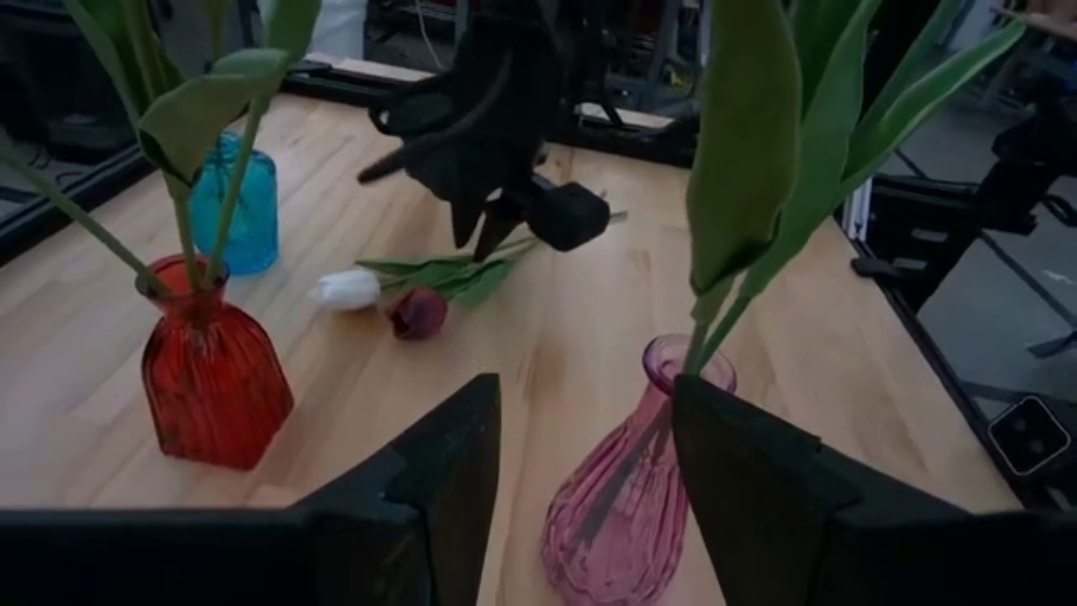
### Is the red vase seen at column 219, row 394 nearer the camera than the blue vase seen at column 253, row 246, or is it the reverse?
The closer one is the red vase.

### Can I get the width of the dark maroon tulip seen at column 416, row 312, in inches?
Around 1.6 inches across.

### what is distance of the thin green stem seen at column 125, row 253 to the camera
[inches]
Depth: 9.0 inches.

